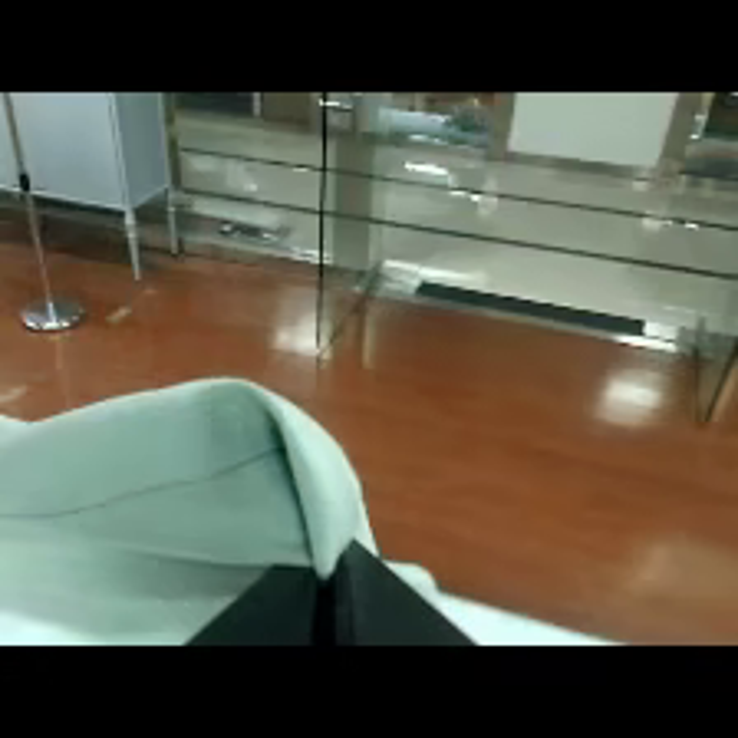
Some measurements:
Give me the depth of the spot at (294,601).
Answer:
The camera is 151 millimetres from the spot at (294,601).
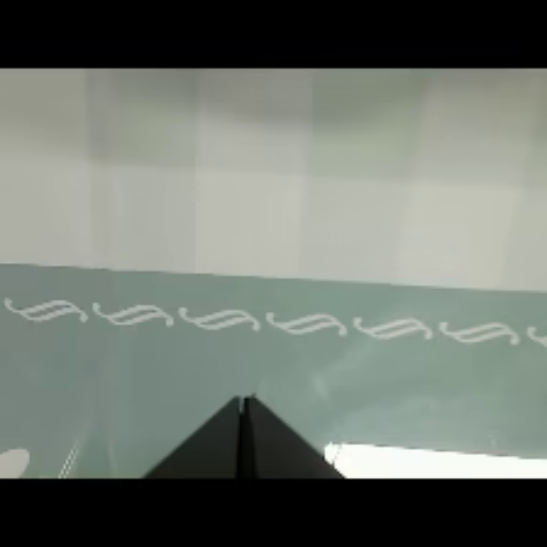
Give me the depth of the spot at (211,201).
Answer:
The camera is 235 millimetres from the spot at (211,201).
